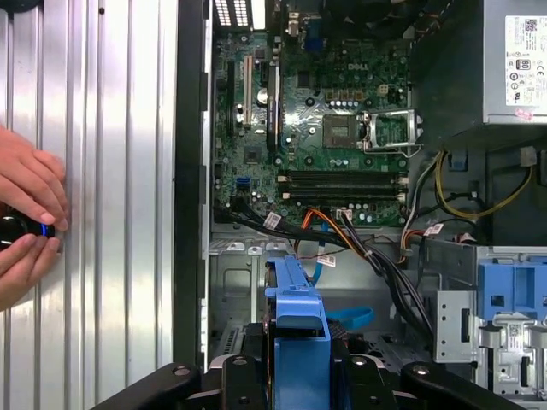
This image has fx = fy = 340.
measured depth of the point at (92, 377) ... 440 millimetres.
depth of the cage floor at (235, 286) ... 438 millimetres.
the point at (46, 54) range from camera ... 447 millimetres.
